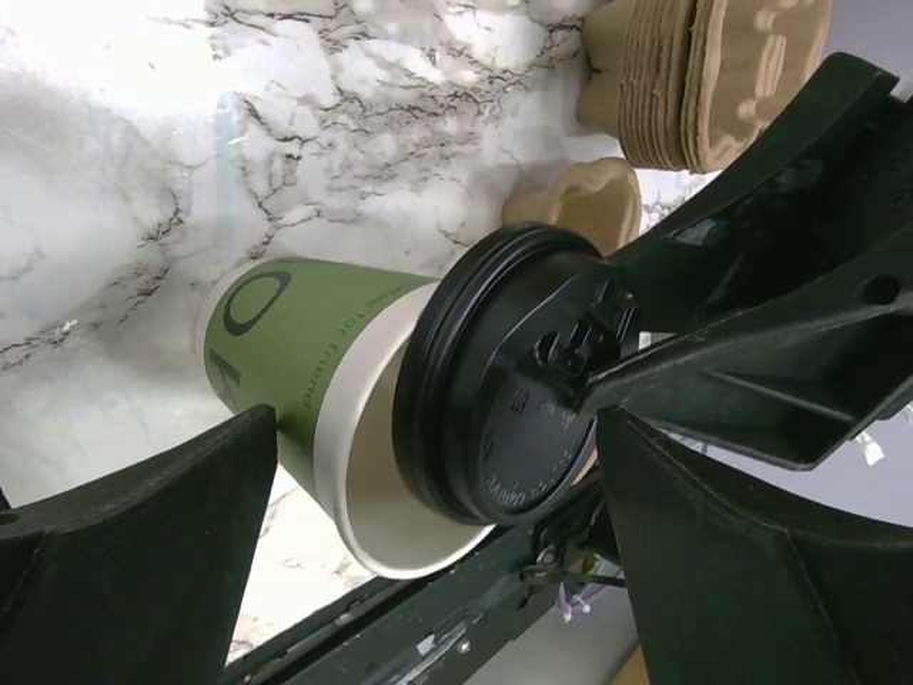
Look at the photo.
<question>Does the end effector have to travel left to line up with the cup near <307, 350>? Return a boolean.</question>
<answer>true</answer>
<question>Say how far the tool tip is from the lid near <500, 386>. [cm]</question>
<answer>2.5 cm</answer>
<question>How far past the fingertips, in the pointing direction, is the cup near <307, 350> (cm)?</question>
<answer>1.2 cm</answer>
